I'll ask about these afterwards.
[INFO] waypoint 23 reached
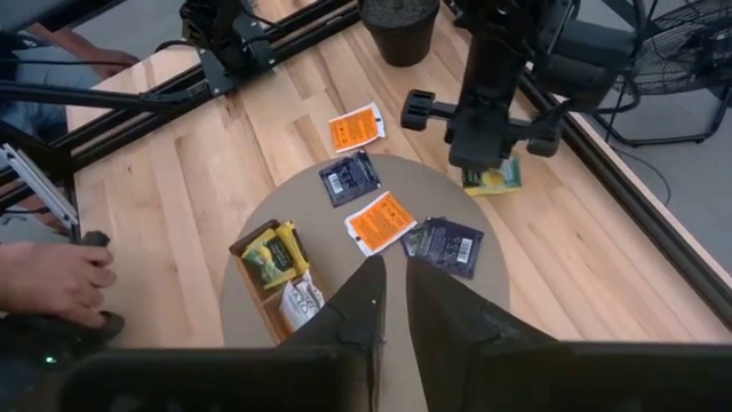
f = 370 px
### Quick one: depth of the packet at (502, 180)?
493 mm or so.

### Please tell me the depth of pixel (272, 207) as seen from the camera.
About 550 mm.

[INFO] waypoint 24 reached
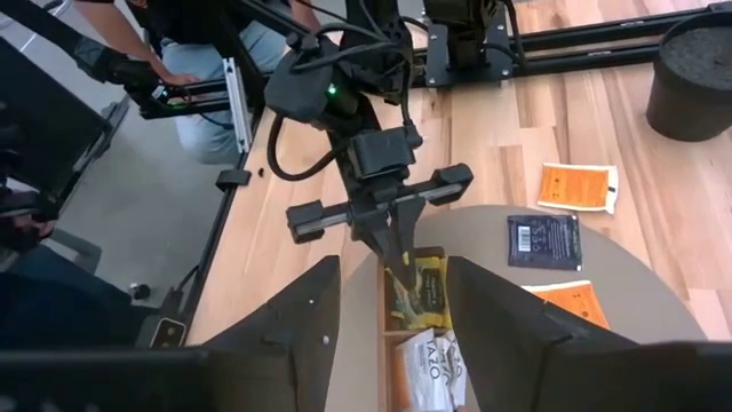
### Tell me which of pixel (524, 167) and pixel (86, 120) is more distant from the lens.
Pixel (86, 120) is the more distant one.

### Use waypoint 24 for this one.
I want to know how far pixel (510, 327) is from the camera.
Looks like 70 mm.

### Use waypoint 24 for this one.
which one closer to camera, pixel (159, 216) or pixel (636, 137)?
That would be pixel (636, 137).

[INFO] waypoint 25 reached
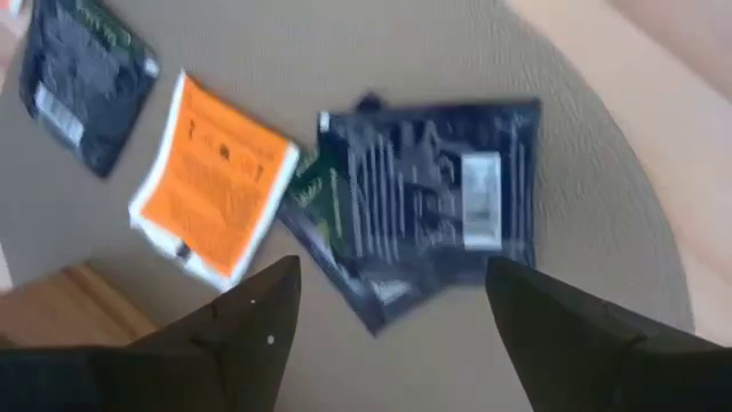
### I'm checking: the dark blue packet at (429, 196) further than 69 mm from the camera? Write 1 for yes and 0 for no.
1

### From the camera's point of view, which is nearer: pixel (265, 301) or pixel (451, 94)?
Pixel (265, 301).

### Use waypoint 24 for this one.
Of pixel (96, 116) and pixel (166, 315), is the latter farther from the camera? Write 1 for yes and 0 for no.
0

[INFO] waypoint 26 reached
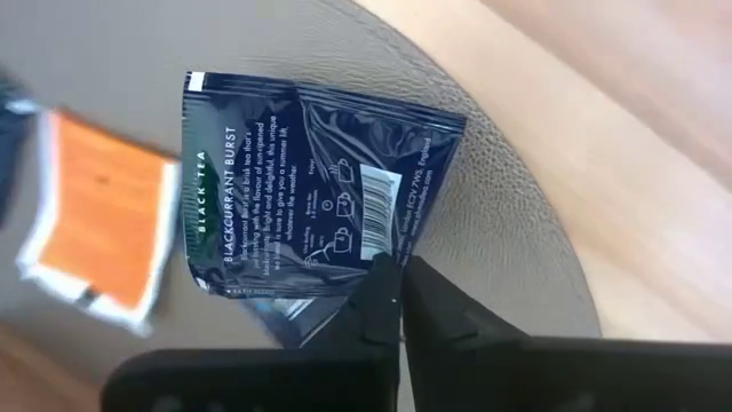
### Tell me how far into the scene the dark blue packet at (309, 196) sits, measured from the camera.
About 108 mm.

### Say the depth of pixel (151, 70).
Its depth is about 130 mm.

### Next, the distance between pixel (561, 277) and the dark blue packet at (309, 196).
Approximately 82 mm.

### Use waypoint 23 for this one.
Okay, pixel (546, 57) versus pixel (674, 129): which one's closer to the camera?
Pixel (546, 57), it seems.

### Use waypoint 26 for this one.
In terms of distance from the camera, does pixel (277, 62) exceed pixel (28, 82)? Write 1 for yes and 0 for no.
0

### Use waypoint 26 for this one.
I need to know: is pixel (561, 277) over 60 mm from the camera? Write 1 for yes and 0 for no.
1

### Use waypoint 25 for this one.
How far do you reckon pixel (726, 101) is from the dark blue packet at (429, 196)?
Somewhere around 86 mm.

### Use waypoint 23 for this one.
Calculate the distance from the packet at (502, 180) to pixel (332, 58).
Approximately 355 mm.

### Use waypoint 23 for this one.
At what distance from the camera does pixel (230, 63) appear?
620 mm.

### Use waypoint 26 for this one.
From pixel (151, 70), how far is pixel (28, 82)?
They're about 59 mm apart.

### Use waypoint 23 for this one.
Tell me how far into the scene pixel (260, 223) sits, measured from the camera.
544 mm, roughly.

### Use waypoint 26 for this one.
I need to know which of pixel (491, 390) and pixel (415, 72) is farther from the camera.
Pixel (415, 72), I'd say.

